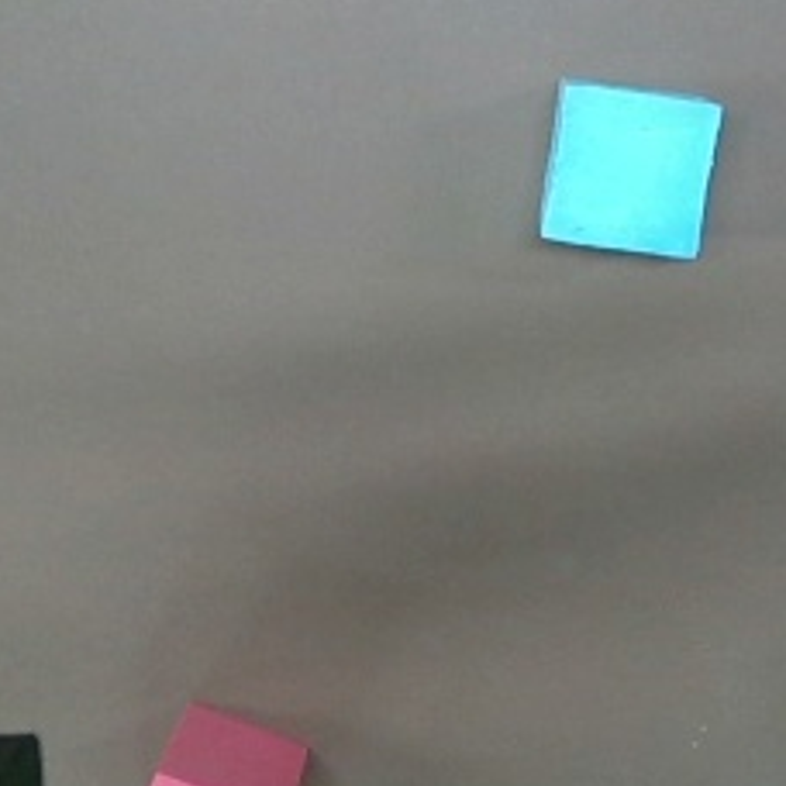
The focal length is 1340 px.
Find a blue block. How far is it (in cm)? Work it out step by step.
Location: (636, 149)
Edges: (549, 159), (709, 181)
Span in pixels = sqrt((709 - 549)**2 + (181 - 159)**2) = 162 px
Physical span ~ 6.1 cm
Distance from the camera = focal length * physical span / span in pixels = 1340 * 6.1 / 162 = 50.5 cm
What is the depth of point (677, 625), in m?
0.606
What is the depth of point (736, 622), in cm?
60.6
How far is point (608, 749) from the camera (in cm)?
61.6
